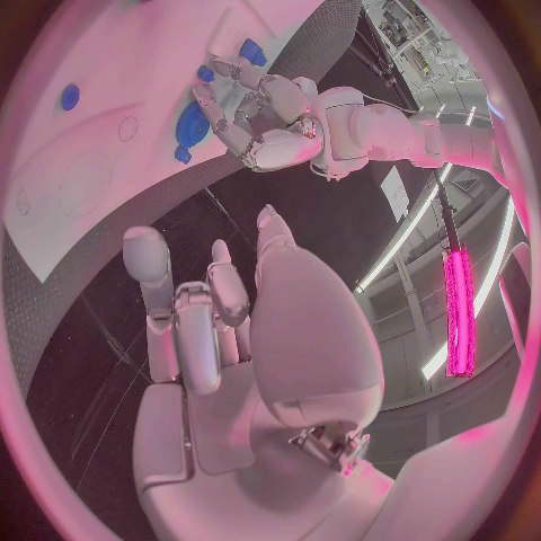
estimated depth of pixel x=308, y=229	97.1 centimeters
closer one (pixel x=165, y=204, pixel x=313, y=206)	pixel x=165, y=204
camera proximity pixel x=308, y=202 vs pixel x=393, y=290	pixel x=308, y=202
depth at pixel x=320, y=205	91.2 centimeters
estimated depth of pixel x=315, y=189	88.0 centimeters
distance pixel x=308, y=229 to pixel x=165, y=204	87.5 centimeters
